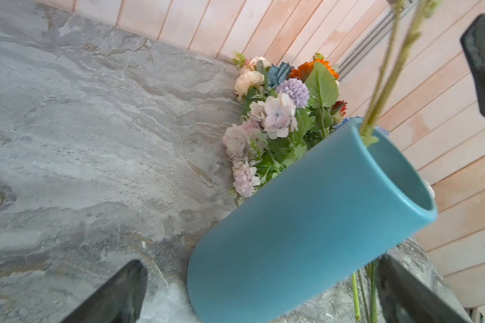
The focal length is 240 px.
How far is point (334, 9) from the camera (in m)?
0.66
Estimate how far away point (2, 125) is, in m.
0.22
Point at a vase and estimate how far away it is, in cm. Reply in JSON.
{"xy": [350, 200], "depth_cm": 13.0}
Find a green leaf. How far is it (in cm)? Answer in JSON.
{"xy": [320, 82], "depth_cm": 48.3}
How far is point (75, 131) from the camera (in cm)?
26.1
